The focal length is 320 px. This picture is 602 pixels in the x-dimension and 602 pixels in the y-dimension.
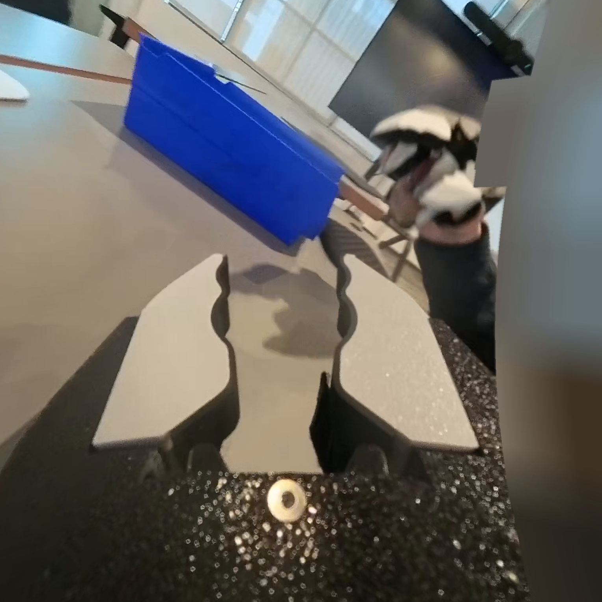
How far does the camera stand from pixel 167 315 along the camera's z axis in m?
0.091

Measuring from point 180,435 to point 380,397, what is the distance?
0.140 feet

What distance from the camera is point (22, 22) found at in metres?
0.415

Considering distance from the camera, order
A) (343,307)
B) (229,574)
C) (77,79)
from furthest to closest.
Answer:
(77,79) → (343,307) → (229,574)

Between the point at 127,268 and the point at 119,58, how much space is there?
2.129 feet

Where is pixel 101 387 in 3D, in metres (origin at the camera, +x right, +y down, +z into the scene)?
(-0.045, 0.019, 0.071)

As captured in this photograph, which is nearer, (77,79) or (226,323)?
(226,323)

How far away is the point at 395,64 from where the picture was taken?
2.304m

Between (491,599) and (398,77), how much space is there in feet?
9.755

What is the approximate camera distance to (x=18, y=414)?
0.123 metres

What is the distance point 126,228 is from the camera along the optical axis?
0.799ft

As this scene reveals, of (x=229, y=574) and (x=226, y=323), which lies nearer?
(x=229, y=574)

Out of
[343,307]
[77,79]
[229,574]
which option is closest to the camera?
[229,574]

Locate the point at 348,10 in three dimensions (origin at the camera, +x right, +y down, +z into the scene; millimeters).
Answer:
(507, -3109, 3213)

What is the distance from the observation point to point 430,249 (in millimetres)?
354

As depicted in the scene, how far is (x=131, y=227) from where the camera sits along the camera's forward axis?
0.809ft

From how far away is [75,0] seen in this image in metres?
2.862

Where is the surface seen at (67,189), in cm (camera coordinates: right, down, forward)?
(-18.1, -8.6, 23.0)

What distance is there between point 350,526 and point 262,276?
0.283 meters

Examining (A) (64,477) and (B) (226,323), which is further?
(B) (226,323)

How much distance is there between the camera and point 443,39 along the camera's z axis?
2.227 metres

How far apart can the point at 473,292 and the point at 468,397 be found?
31.9cm

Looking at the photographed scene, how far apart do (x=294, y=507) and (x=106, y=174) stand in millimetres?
326
